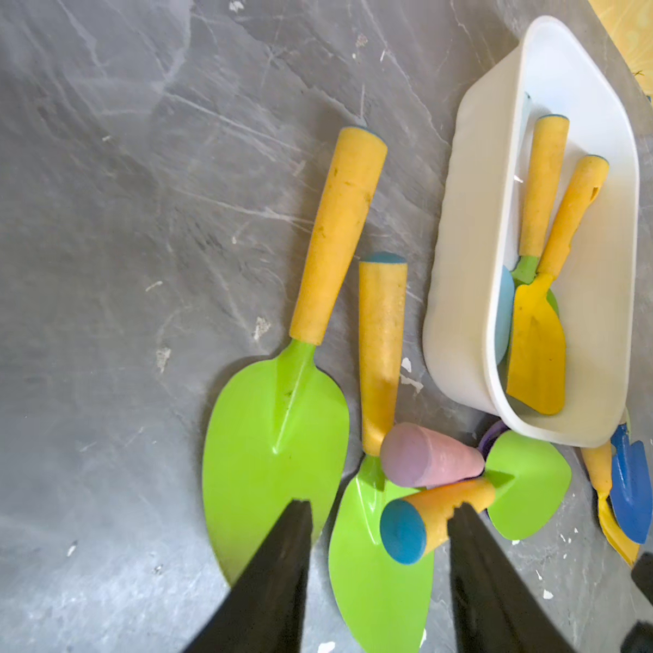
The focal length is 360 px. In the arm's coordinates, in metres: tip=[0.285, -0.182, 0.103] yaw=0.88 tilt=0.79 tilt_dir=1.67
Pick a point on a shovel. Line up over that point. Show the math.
Shovel: at (278, 429)
Where the gripper would land: (254, 441)
Gap right in the picture ~ 0.012 m
Gap up in the picture ~ 0.003 m
Picture right, in the arm's axes = (cos(yaw), sin(yaw)) = (cos(0.88), sin(0.88)) = (0.637, 0.771)
Picture up, in the arm's axes = (-sin(yaw), cos(yaw)) = (-0.771, 0.637)
Move = gap right * picture right + gap up * picture up = 0.012 * (0.637, 0.771) + 0.003 * (-0.771, 0.637) = (0.005, 0.011) m
Target = tip + move = (0.285, -0.182) + (0.005, 0.011) = (0.290, -0.171) m
Length of the move = sqrt(0.005**2 + 0.011**2) = 0.012 m
Lined up before moving (within 0.02 m)? 0.012 < 0.02, so yes
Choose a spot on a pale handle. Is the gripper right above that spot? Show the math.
Pale handle: at (357, 161)
Where the gripper would land: (254, 441)
Gap right in the picture ~ 0.035 m
Gap up in the picture ~ 0.124 m
Picture right, in the arm's axes = (cos(yaw), sin(yaw)) = (cos(0.88), sin(0.88)) = (0.637, 0.771)
Picture up, in the arm's axes = (-sin(yaw), cos(yaw)) = (-0.771, 0.637)
Move = gap right * picture right + gap up * picture up = 0.035 * (0.637, 0.771) + 0.124 * (-0.771, 0.637) = (-0.073, 0.106) m
Target = tip + move = (0.285, -0.182) + (-0.073, 0.106) = (0.212, -0.076) m
Length of the move = sqrt((-0.073)**2 + 0.106**2) = 0.129 m
Lined up (within 0.02 m)? 0.129 >= 0.02, so no
